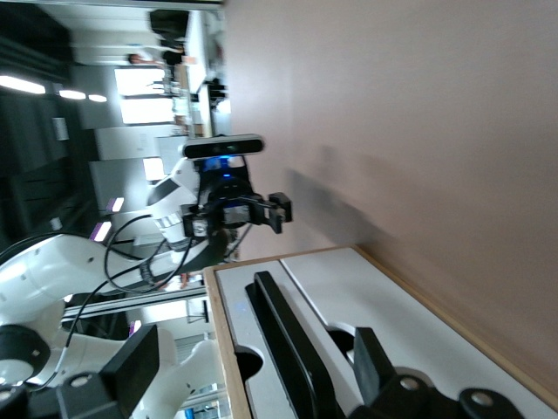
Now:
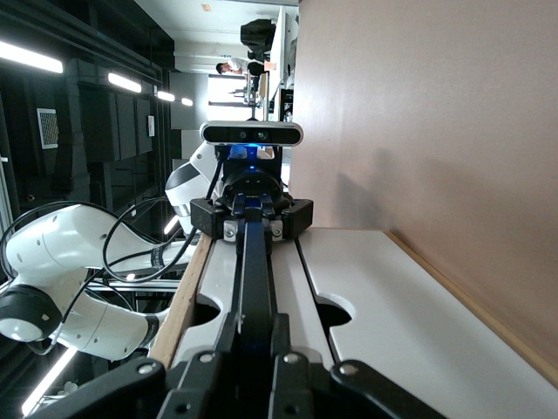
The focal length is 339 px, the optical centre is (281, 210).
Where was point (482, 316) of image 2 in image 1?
[440, 316]
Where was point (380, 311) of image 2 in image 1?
[374, 327]
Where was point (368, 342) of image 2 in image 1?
hidden
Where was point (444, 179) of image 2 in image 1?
[398, 211]
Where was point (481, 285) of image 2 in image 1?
[436, 293]
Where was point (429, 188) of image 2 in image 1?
[386, 215]
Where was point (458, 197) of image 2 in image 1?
[411, 227]
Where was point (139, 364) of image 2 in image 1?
on the gripper
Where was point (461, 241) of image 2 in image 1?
[418, 260]
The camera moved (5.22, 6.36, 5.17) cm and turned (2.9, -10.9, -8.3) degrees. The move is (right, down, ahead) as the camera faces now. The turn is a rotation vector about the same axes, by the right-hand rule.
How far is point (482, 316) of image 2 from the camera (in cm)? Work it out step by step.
Same point in image 1: (440, 316)
Lens distortion: small
Without the rotation = (440, 316) rotated by (-2.9, 10.9, 8.3) degrees = (510, 379)
Parallax in y = 379 - 316 = 63 px
Pixels from centre = 379 - 210 = 169 px
Depth = (focal length * move down - pixels from centre * move ahead) / parallax = (339 * 6.36 - 169 * 5.17) / 63 = (2156.04 - 873.73) / 63 = 1282.31 / 63 = 20.4 cm
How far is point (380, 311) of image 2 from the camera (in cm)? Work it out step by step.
Same point in image 1: (374, 327)
Lens distortion: small
Without the rotation = (374, 327) rotated by (-2.9, 10.9, 8.3) degrees = (429, 374)
Parallax in y = 374 - 311 = 63 px
Pixels from centre = 374 - 210 = 164 px
Depth = (focal length * move down - pixels from centre * move ahead) / parallax = (339 * 6.36 - 164 * 5.17) / 63 = (2156.04 - 847.88) / 63 = 1308.16 / 63 = 20.8 cm
